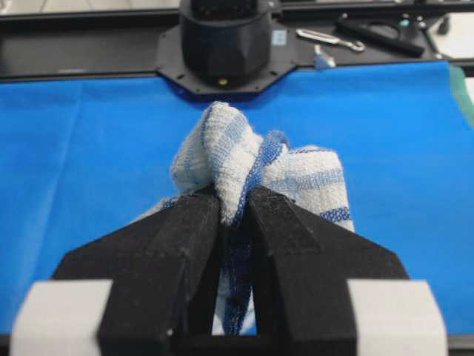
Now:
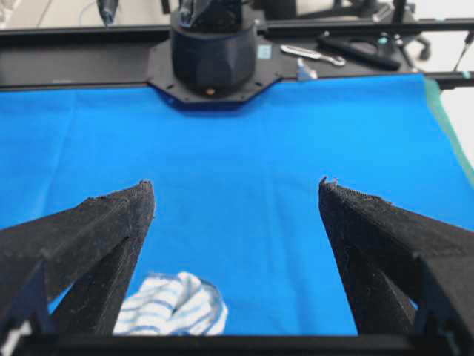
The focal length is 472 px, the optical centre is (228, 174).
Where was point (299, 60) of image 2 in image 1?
[316, 47]
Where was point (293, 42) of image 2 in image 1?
[310, 26]
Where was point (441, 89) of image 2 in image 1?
[466, 77]
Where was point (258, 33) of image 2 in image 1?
[273, 16]
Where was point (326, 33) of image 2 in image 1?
[344, 15]
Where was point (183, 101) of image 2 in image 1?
[194, 92]
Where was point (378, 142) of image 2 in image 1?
[400, 136]
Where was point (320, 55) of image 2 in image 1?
[338, 40]
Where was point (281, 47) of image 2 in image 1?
[297, 31]
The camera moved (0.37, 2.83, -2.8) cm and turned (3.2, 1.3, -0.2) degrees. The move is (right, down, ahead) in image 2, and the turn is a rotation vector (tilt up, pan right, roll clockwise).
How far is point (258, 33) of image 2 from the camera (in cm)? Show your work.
Same point in image 1: (273, 16)
Lens distortion: small
With the camera's turn undone = (273, 16) rotated by (-3.2, -1.3, 0.2) degrees = (262, 45)
Parallax in y = 45 − 33 = 12 px
Pixels from centre = 45 − 174 = -129 px
Depth = (focal length × move down − pixels from centre × move ahead) ÷ parallax = (472 × 2.83 − (-129) × (-2.8)) ÷ 12 = (1335.76 − 361.2) ÷ 12 = 974.56 ÷ 12 = 81.2 cm
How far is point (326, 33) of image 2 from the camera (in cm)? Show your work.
Same point in image 1: (344, 15)
Lens distortion: small
With the camera's turn undone = (344, 15) rotated by (-3.2, -1.3, 0.2) degrees = (331, 45)
Parallax in y = 45 − 33 = 12 px
Pixels from centre = 45 − 174 = -129 px
Depth = (focal length × move down − pixels from centre × move ahead) ÷ parallax = (472 × 2.83 − (-129) × (-2.8)) ÷ 12 = (1335.76 − 361.2) ÷ 12 = 974.56 ÷ 12 = 81.2 cm
